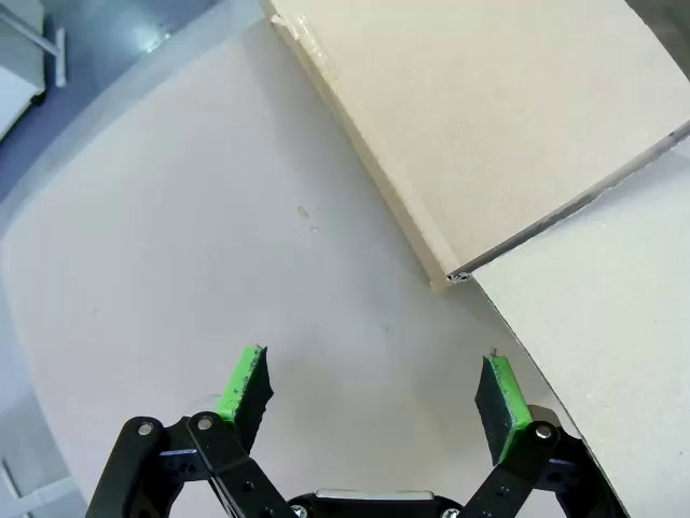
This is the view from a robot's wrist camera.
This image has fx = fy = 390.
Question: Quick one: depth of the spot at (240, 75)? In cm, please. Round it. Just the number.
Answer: 28

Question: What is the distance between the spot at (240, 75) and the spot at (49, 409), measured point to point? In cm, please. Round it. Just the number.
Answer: 35

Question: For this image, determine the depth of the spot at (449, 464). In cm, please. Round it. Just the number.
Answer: 23

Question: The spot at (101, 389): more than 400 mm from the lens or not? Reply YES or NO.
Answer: NO.

